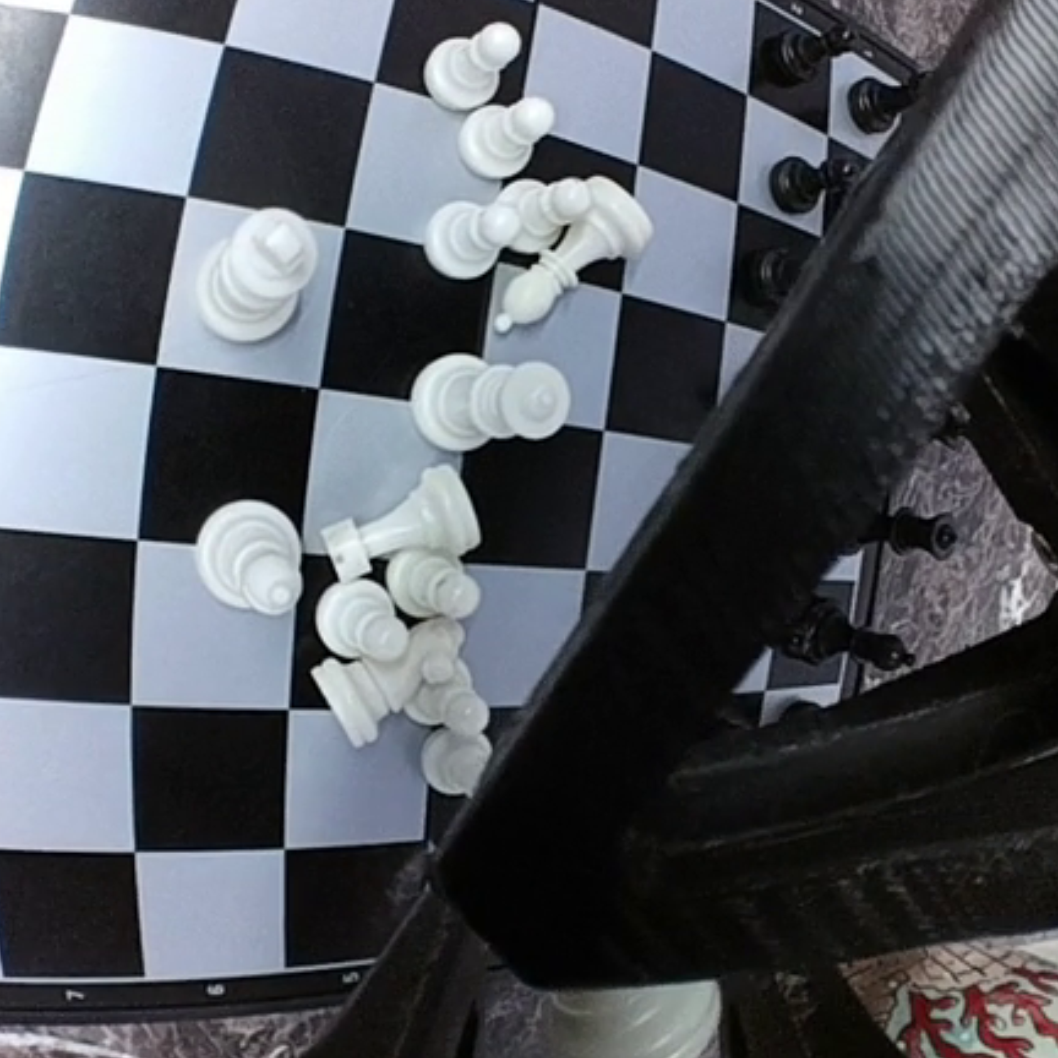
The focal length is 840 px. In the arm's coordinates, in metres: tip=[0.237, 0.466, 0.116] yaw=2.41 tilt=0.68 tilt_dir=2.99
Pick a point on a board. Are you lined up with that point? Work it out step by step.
Board: at (108, 804)
Going straight down, the gripper lands at: (393, 732)
Gap right in the image ≈ -0.056 m
Gap up in the image ≈ -0.013 m
Image right, in the arm's axes = (cos(yaw), sin(yaw)) = (cos(2.41), sin(2.41)) = (-0.744, 0.668)
Image up, in the arm's axes = (-sin(yaw), cos(yaw)) = (-0.668, -0.744)
Move = gap right * image right + gap up * image up = -0.056 * (-0.744, 0.668) + (-0.013) * (-0.668, -0.744) = (0.050, -0.028) m
New position = tip + move = (0.237, 0.466) + (0.050, -0.028) = (0.287, 0.438) m
Distance to move = sqrt(0.050^2 + (-0.028)^2) = 0.057 m
Lined up (within 0.02 m)? 0.057 >= 0.02, so no
